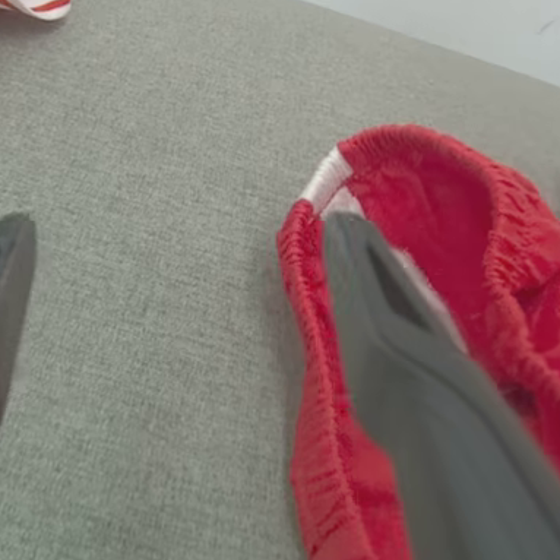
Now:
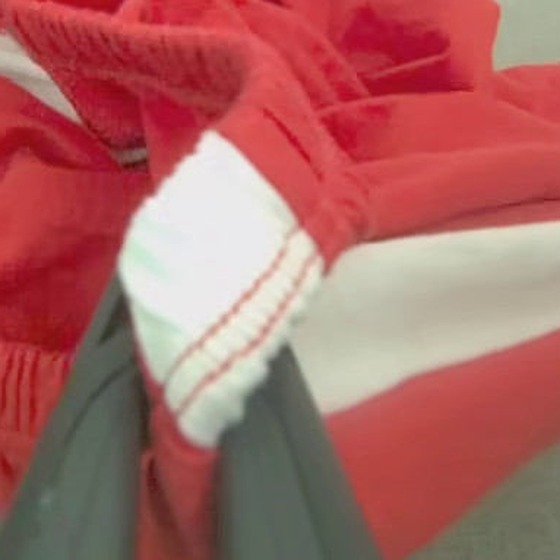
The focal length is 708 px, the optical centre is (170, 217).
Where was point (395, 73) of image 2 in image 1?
out of view
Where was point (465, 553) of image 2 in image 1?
out of view
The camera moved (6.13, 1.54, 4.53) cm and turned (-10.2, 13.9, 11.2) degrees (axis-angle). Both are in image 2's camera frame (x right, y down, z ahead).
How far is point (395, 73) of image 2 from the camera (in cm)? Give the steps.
In image 1: out of view, so can't triangulate
Estimated depth ≈ 21.3 cm
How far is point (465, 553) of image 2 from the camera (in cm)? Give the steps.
In image 1: out of view, so can't triangulate
Estimated depth ≈ 16.7 cm
